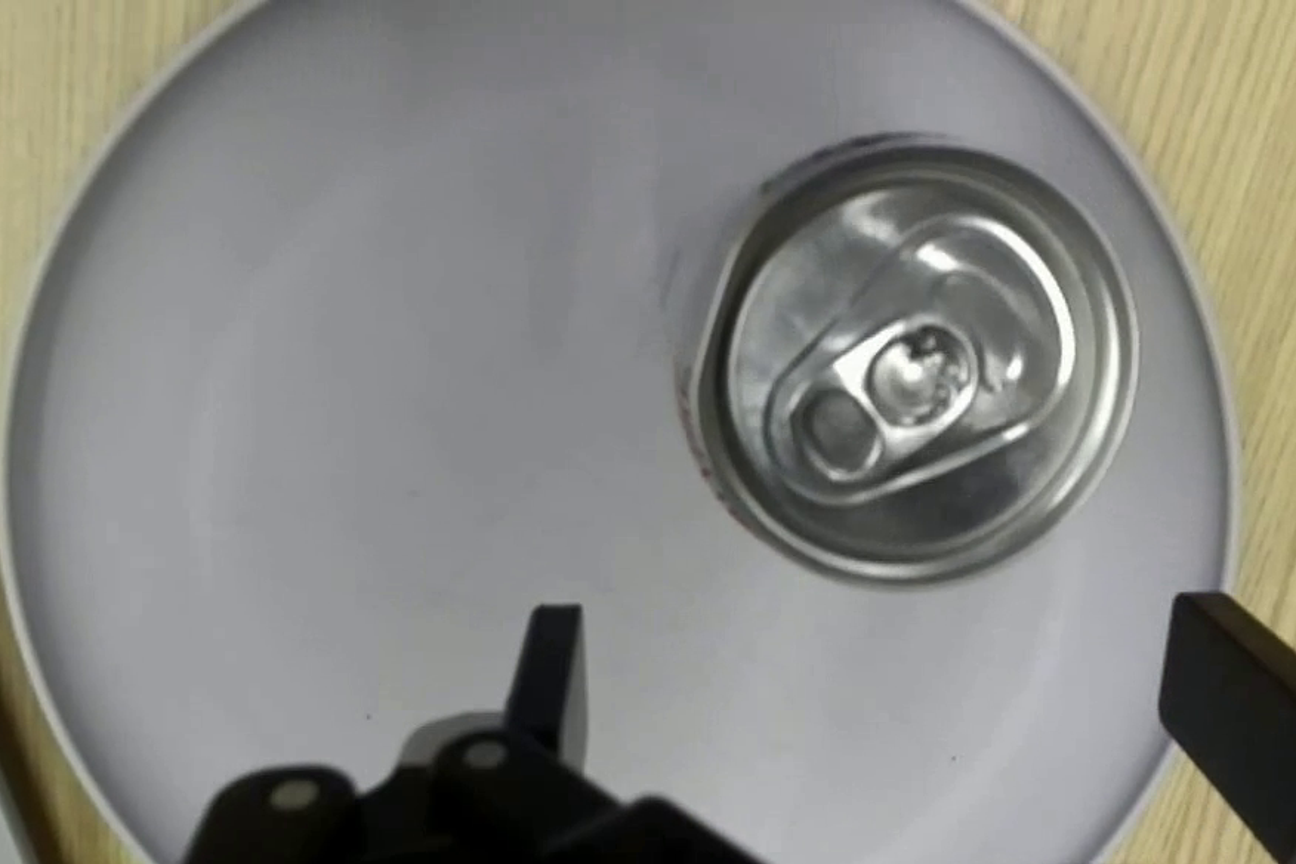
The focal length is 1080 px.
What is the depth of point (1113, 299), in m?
0.131
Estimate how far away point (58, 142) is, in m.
0.225
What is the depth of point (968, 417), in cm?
13.3
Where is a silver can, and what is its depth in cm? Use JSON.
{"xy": [909, 386], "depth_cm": 13.1}
